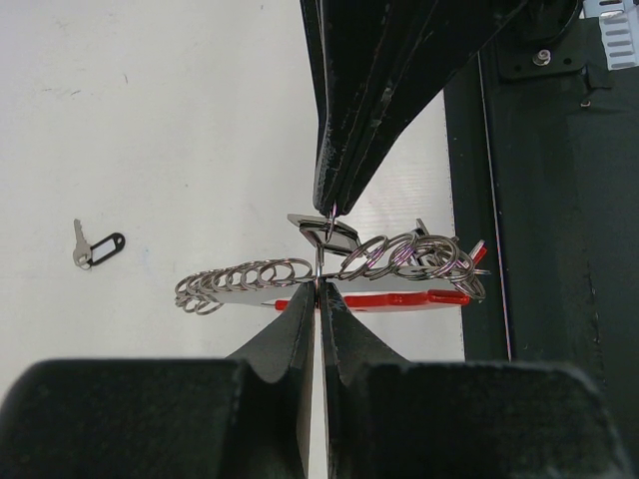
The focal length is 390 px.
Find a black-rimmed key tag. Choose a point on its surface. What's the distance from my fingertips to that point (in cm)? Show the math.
Where the fingertips would meet: pixel (317, 290), depth ~ 14.9 cm
Black-rimmed key tag: pixel (112, 244), depth ~ 40.4 cm
Ahead = object depth - fingertip depth = 40.4 - 14.9 = 25.5 cm
Right of the fingertips ~ -21.6 cm
Down from the fingertips ~ -1.8 cm
Total distance = sqrt(ahead**2 + right**2 + down**2) = sqrt(25.5**2 + (-21.6)**2 + (-1.8)**2) = 33.5 cm
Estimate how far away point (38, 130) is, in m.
0.456
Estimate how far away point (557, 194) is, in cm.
32.4
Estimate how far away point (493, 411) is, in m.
0.031
